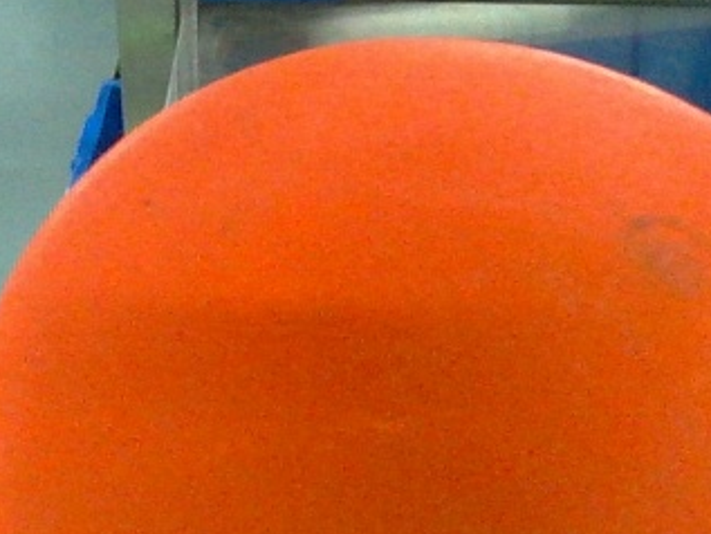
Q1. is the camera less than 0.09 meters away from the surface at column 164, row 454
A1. Yes

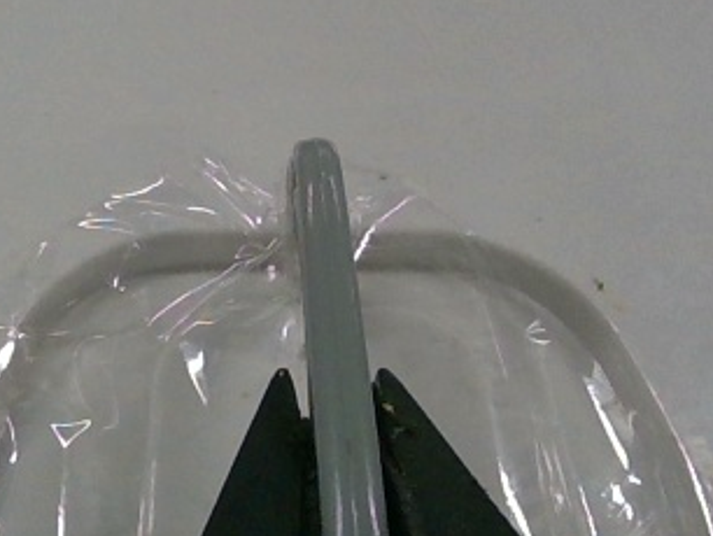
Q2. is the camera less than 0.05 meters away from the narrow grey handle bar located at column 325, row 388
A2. No

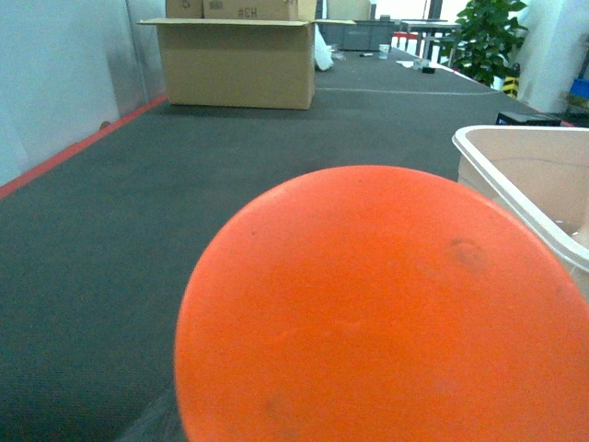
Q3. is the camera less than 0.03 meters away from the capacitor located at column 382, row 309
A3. No

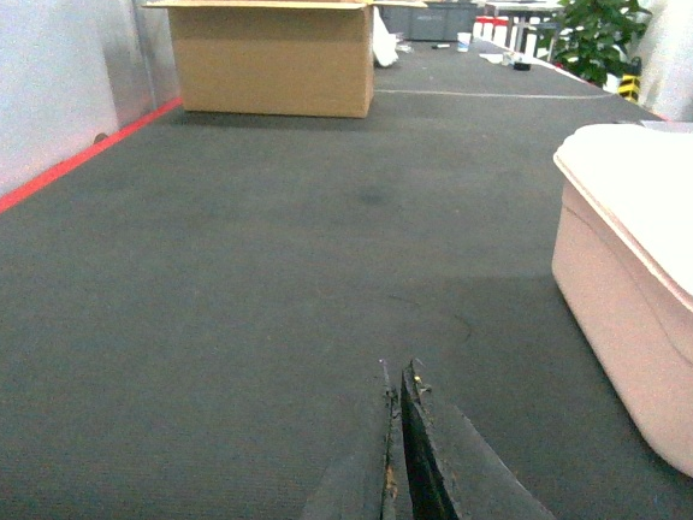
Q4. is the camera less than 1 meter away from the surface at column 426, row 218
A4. Yes

